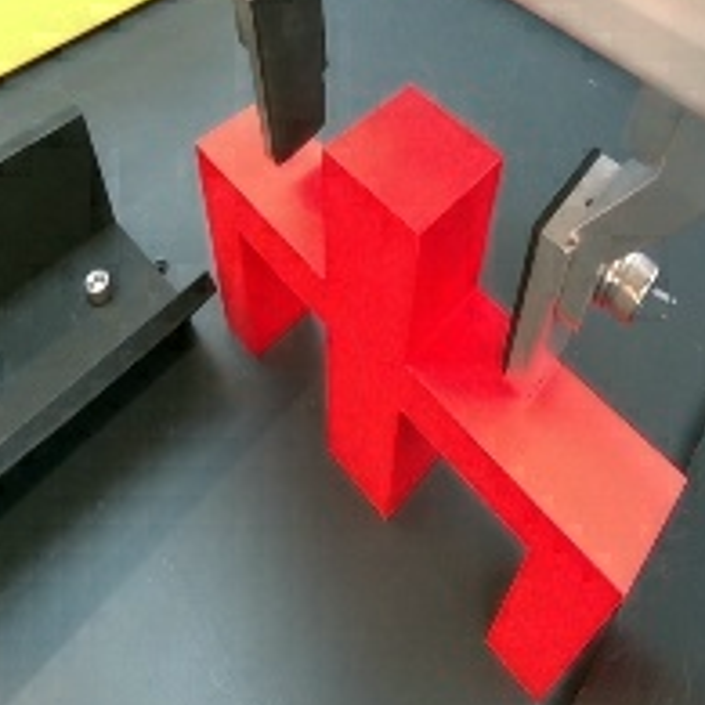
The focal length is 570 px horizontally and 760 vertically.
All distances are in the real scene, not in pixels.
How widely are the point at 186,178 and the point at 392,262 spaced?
182mm

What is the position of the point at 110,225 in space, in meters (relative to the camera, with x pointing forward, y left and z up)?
(0.252, 0.107, 0.042)

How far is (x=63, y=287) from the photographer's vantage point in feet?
0.77

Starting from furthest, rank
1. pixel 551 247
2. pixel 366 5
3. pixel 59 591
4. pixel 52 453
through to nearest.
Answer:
1. pixel 366 5
2. pixel 52 453
3. pixel 59 591
4. pixel 551 247

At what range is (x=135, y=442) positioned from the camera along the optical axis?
20.9cm

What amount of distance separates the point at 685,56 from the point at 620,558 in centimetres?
8.5

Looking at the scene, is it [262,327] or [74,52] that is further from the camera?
[74,52]

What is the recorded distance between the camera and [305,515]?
0.20 meters

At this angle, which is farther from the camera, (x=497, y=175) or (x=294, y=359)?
(x=294, y=359)

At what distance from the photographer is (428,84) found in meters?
0.32

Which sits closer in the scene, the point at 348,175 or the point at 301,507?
the point at 348,175

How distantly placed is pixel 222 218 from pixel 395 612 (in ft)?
0.37

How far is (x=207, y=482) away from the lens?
20.2 cm

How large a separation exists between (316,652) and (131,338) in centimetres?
9.5

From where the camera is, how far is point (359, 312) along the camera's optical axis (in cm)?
14.9

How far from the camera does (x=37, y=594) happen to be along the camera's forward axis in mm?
182

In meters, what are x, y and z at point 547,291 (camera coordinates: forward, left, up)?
(0.125, -0.044, 0.010)

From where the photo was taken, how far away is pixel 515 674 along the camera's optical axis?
17.1 centimetres

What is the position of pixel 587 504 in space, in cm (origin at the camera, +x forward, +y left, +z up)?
(12.6, -5.3, -2.6)

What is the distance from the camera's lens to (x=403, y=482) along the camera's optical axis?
0.19 metres

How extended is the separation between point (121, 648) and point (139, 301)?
0.337 ft

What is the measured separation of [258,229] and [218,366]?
0.07m

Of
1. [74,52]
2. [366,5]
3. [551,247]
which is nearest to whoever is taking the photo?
[551,247]
